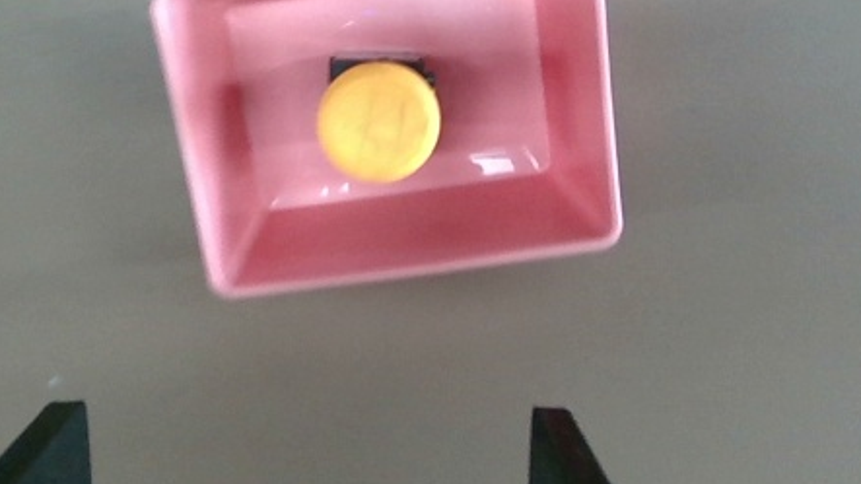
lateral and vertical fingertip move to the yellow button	right 1.6 cm, then up 6.4 cm
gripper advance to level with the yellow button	8.1 cm
